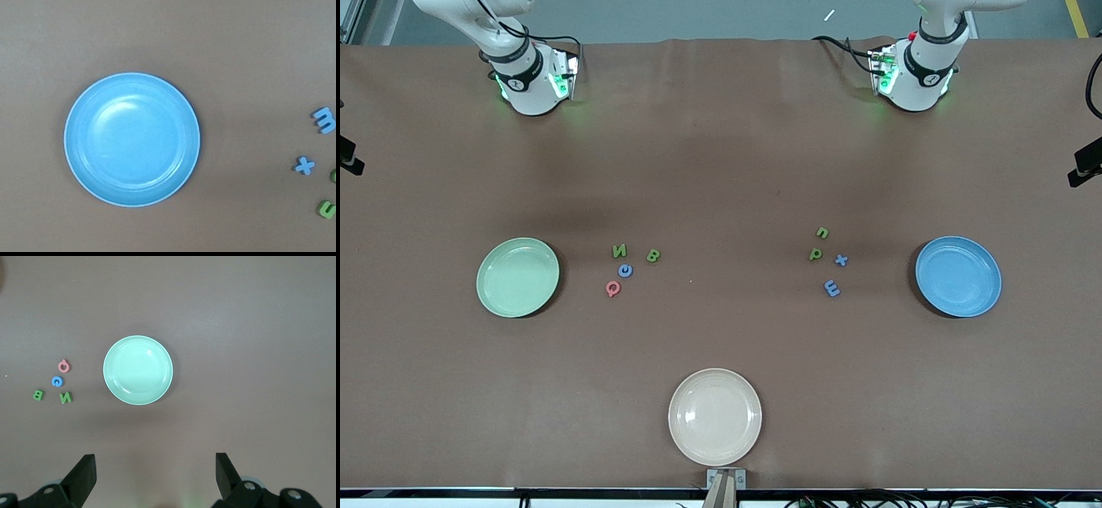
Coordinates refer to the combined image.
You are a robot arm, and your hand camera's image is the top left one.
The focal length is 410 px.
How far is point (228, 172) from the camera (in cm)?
63.7
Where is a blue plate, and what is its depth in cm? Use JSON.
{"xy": [132, 140], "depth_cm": 62.1}
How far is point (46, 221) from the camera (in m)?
0.647
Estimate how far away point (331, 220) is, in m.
0.653
